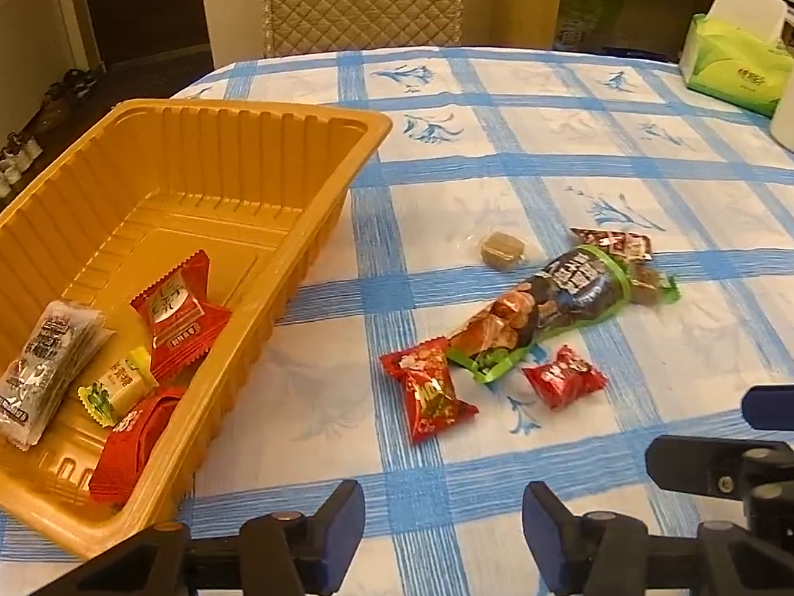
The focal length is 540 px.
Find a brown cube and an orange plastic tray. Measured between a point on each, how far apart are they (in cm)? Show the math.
Brown cube: pixel (500, 248), depth ≈ 29.9 cm
Orange plastic tray: pixel (257, 113), depth ≈ 29.1 cm
Difference in the image plane ≈ 17.1 cm
Depth difference = 29.9 - 29.1 = 0.8 cm
Distance = √(difference in the image plane² + depth difference²) = √(17.1² + 0.8²) = 17.1 cm
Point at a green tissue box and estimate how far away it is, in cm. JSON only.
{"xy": [736, 59], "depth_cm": 46.3}
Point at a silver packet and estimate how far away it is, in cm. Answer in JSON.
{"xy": [45, 364], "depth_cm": 21.9}
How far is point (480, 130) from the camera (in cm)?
40.1
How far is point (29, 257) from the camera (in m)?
0.248
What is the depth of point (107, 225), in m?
0.305
